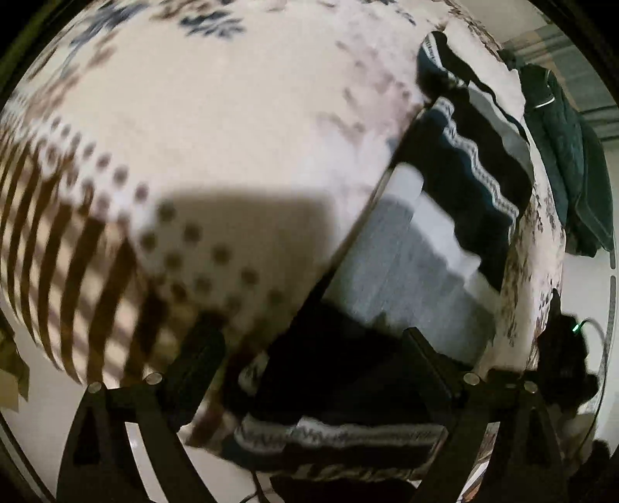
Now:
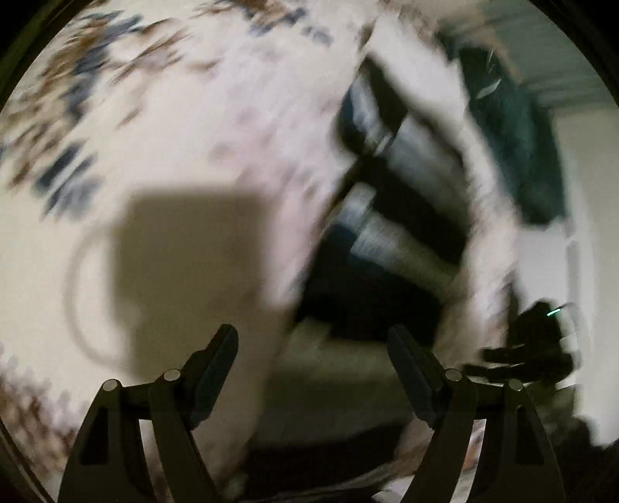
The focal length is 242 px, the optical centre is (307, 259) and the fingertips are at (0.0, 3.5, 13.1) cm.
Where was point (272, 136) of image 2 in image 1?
[377, 54]
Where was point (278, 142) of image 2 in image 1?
[381, 59]
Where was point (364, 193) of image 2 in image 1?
[447, 104]
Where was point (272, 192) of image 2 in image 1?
[377, 81]
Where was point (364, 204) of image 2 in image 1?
[448, 111]
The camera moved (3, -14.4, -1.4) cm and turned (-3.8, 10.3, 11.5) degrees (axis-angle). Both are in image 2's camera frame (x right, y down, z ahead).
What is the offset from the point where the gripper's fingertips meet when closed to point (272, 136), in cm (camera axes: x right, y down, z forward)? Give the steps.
Same point in image 1: (377, 54)
Lens distortion: too large to triangulate
Depth ≈ 20.1 cm
Right of the camera ≈ -3.2 cm
Down from the camera ≈ -11.4 cm
Offset = (right, down, depth) − fingertips = (-3.2, -11.4, 20.1) − (0.0, 3.5, 13.1) = (-3.2, -14.9, 7.0) cm
Between the fingers? no
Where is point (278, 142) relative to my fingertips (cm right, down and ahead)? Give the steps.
Same point in image 1: (381, 59)
Lens distortion: too large to triangulate
Depth ≈ 20.4 cm
Right of the camera ≈ -2.7 cm
Down from the camera ≈ -10.8 cm
Offset = (right, down, depth) − fingertips = (-2.7, -10.8, 20.4) − (0.0, 3.5, 13.1) = (-2.7, -14.3, 7.3) cm
Between the fingers? no
